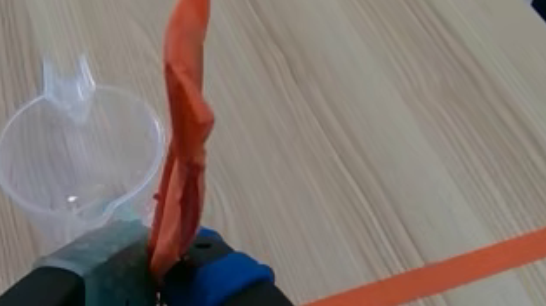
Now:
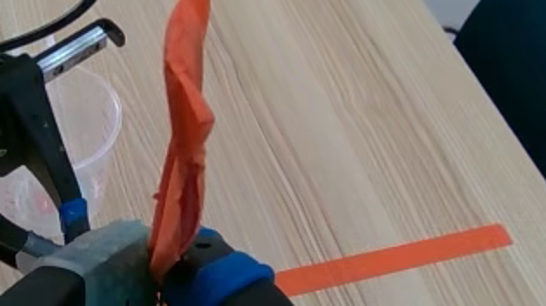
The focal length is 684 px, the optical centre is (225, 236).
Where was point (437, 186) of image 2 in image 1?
[527, 172]
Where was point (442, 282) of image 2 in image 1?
[543, 283]
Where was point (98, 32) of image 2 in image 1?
moved
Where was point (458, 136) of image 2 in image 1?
out of view
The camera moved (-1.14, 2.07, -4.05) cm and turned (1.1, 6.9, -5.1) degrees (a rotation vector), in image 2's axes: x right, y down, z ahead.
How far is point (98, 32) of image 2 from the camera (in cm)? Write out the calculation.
Match in image 1: it moved, so can't triangulate
Estimated depth: about 30.1 cm
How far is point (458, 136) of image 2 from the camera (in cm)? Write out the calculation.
Match in image 1: out of view, so can't triangulate
Estimated depth: about 56.7 cm
